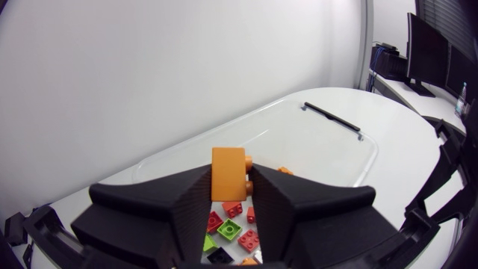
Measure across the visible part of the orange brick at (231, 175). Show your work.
Real size ≈ 3.3 cm
Opposite edges: (231, 147), (231, 202)
Size in the image = 202 - 147 = 55 px
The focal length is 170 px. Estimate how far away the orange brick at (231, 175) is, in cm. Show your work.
Distance from the camera = focal length × real size / size in the image = 170 × 3.3 / 55 = 10.2 cm
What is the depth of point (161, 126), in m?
0.460
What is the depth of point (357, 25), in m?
0.897
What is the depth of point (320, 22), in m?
0.651
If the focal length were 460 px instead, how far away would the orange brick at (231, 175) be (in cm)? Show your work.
Distance from the camera = focal length × real size / size in the image = 460 × 3.3 / 55 = 27.6 cm
